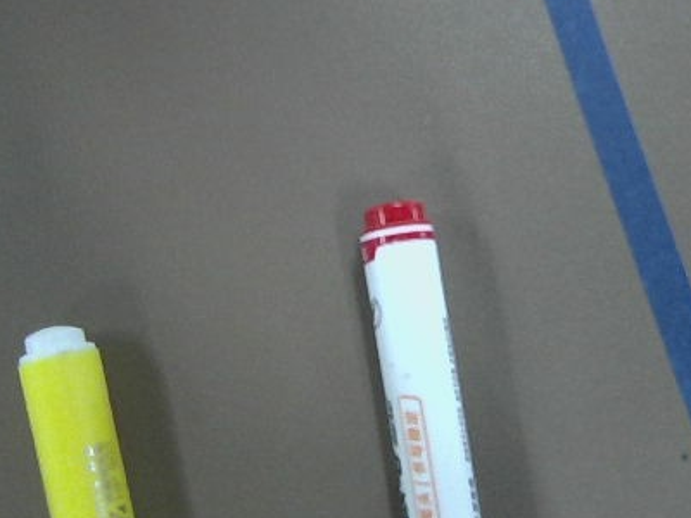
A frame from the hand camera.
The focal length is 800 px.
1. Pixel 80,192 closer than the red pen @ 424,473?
No
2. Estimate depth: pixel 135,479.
I'd say 17.4 centimetres.
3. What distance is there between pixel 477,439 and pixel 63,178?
Estimated: 10.8 centimetres.
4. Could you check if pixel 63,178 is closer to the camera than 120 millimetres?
No
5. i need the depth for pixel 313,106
It's about 18.2 centimetres away.
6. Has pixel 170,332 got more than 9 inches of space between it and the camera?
No
